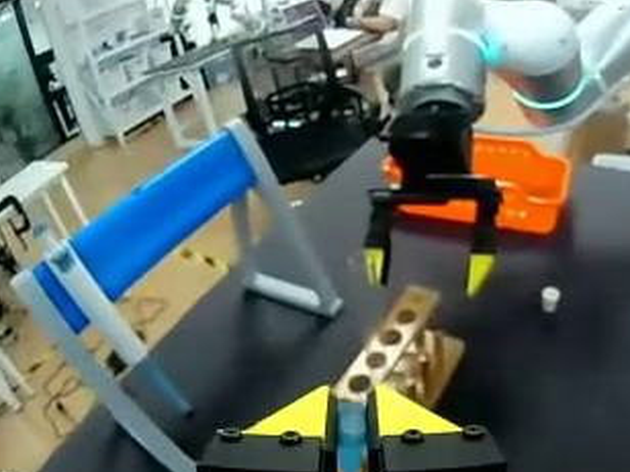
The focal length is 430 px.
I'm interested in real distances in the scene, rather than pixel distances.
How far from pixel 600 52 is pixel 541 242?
295mm

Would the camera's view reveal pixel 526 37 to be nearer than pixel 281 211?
Yes

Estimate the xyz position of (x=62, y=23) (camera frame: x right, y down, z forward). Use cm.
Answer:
(-274.2, -222.4, 365.8)

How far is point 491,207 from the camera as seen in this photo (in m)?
0.384

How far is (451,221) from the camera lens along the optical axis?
2.242 ft

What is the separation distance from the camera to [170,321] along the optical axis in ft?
5.967

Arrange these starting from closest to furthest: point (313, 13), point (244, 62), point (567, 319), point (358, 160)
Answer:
point (567, 319) → point (358, 160) → point (244, 62) → point (313, 13)

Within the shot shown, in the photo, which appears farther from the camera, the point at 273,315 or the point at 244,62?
the point at 244,62

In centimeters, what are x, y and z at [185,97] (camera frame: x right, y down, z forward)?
(-158.2, -165.6, 488.9)

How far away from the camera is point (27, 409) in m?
1.528

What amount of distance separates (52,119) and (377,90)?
15.143 ft

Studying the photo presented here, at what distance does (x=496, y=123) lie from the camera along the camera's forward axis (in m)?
2.699

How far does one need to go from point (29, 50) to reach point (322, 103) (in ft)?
15.956

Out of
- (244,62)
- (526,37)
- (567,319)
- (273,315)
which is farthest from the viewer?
(244,62)

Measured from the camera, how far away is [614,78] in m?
0.426

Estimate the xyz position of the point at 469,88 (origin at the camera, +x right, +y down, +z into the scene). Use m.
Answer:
(0.157, -0.152, 0.410)

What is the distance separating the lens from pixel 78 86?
412.9 cm

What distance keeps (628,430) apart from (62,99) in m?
6.284

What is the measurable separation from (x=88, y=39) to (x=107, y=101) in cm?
73.8

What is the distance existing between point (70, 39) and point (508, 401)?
4.980 metres

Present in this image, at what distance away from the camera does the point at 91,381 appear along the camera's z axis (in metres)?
0.336

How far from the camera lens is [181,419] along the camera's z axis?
48.6 centimetres
